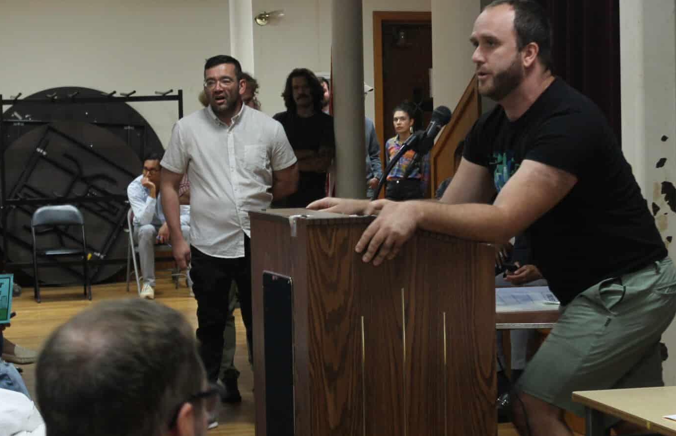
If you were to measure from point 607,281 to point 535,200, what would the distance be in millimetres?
317

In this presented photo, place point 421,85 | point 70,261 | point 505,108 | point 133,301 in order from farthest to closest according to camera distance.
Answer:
point 421,85, point 70,261, point 505,108, point 133,301

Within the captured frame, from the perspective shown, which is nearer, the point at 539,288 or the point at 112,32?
the point at 539,288

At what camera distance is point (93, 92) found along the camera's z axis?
12.9 meters

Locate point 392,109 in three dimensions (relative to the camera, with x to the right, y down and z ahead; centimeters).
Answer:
(57, -115, 1364)

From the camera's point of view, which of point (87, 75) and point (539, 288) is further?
point (87, 75)

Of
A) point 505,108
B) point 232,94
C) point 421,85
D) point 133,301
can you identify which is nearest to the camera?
point 133,301

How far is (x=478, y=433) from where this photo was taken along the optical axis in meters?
2.73

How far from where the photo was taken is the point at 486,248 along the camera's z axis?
8.96 ft

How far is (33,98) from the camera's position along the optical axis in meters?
12.3

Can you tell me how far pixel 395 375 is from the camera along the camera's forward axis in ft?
8.79

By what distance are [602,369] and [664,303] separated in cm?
22

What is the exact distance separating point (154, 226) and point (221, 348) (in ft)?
15.9

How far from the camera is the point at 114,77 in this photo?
13247 millimetres

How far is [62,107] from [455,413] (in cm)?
1040

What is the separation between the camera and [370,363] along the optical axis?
266 centimetres

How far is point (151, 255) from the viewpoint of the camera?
10509mm

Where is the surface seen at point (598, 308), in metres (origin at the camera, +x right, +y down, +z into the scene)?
(0.61, 0.21, 3.04)

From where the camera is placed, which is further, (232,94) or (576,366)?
(232,94)

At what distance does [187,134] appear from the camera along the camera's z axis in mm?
5803

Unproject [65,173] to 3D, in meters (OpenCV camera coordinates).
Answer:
(-2.58, -0.42, 12.08)

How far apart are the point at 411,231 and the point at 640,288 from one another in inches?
28.5

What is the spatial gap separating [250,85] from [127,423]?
5.53 meters
